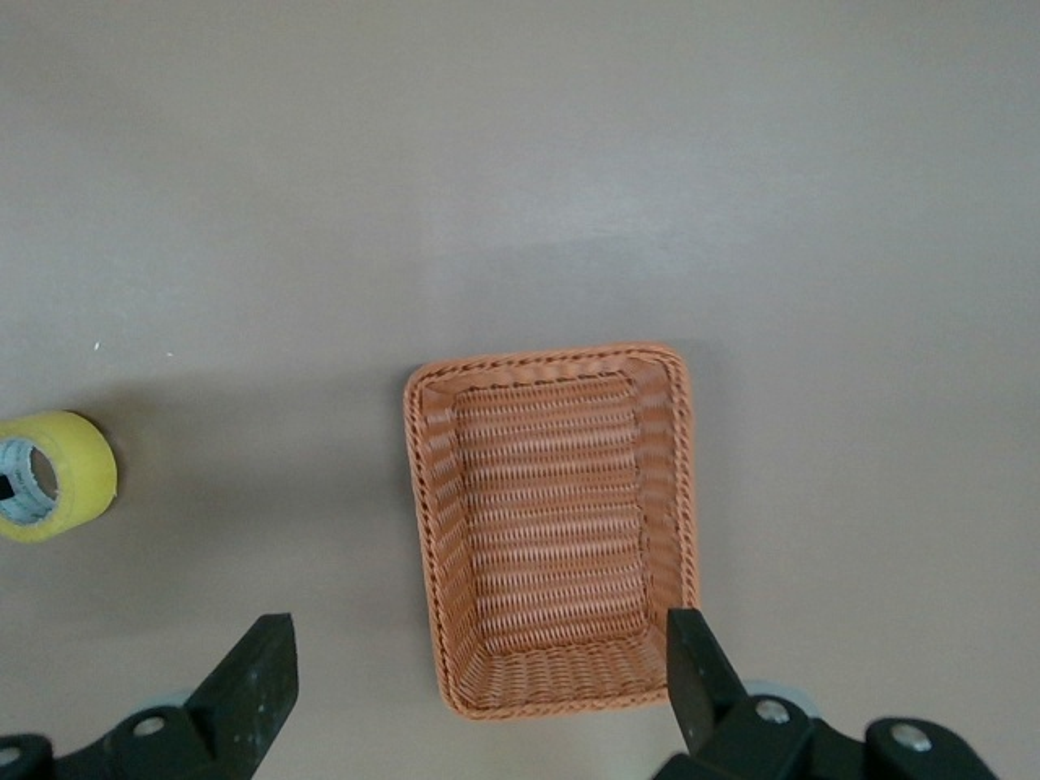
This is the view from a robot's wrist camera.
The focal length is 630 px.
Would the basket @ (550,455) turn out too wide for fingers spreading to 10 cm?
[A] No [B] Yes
[B] Yes
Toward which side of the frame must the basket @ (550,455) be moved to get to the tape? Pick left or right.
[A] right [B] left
[B] left
